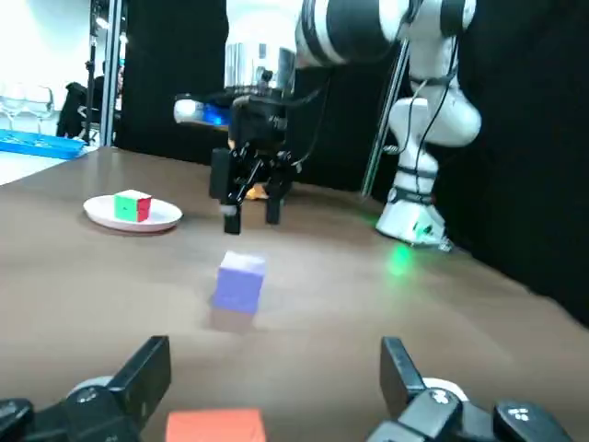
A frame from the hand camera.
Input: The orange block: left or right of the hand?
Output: left
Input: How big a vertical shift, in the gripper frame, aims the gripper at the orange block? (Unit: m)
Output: 0.090 m down
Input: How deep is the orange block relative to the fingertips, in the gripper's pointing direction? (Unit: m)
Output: approximately 0.063 m
